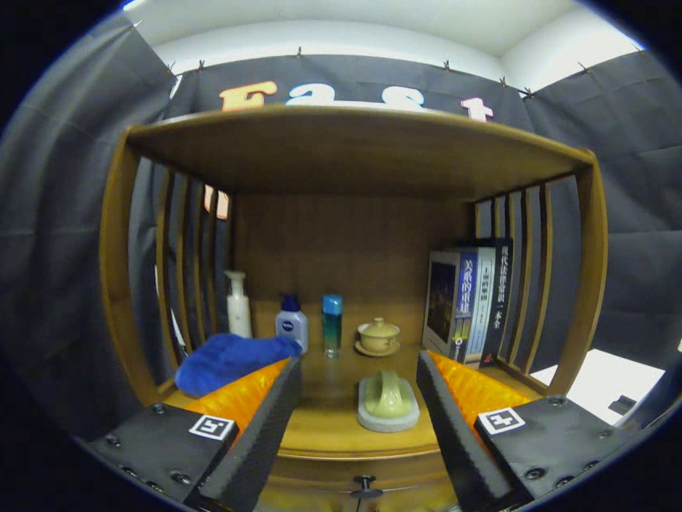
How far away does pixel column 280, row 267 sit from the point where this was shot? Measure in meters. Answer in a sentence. The estimated depth of pixel column 280, row 267 from the camera is 0.559 meters.
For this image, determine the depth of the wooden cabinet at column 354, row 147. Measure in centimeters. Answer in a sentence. Along the camera's viewing axis, the wooden cabinet at column 354, row 147 is 28.8 centimeters out.
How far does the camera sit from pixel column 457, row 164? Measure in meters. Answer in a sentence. Measured from the camera, pixel column 457, row 164 is 0.313 meters away.
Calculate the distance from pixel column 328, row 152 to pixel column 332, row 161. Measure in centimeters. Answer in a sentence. The Euclidean distance from pixel column 328, row 152 to pixel column 332, row 161 measures 3.2 centimeters.
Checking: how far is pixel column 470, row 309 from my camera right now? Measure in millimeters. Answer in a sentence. Measured from the camera, pixel column 470, row 309 is 390 millimeters away.
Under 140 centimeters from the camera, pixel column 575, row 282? Yes.
